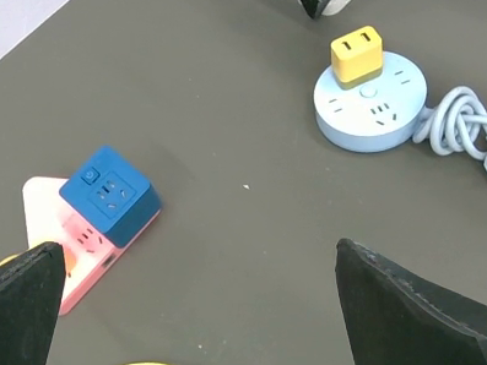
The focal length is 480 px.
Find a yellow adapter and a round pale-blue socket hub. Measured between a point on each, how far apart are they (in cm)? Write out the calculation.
Yellow adapter: pixel (358, 55), depth ≈ 42.0 cm
Round pale-blue socket hub: pixel (371, 110), depth ≈ 43.6 cm
Offset in the image plane ≈ 4.9 cm
Depth offset = 43.6 - 42.0 = 1.6 cm
Straight-line distance = sqrt(offset in the image plane^2 + depth offset^2) = sqrt(4.9^2 + 1.6^2) = 5.2 cm
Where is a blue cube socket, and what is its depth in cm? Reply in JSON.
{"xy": [111, 190], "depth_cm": 39.9}
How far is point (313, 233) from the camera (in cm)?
43.1
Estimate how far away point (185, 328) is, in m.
0.421
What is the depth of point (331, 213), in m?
0.434
